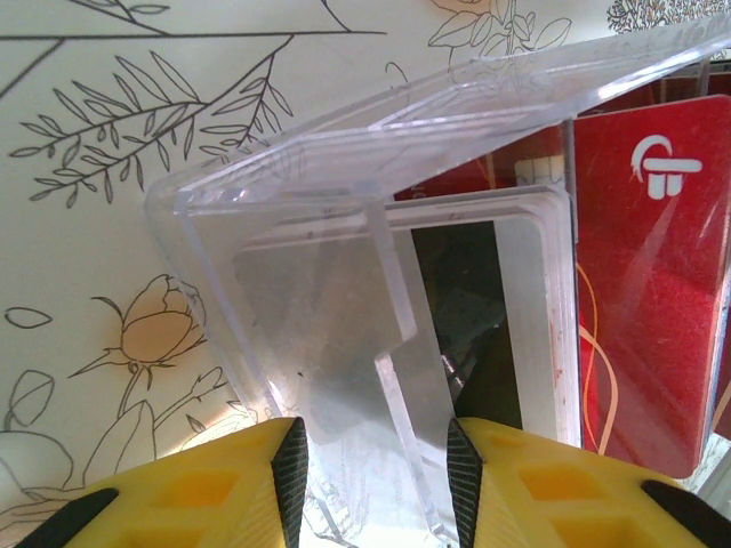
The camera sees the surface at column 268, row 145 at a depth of 91 millimeters.
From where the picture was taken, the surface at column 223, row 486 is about 70 millimeters away.
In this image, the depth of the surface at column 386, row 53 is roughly 103 millimeters.
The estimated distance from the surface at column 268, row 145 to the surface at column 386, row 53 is 37 millimeters.
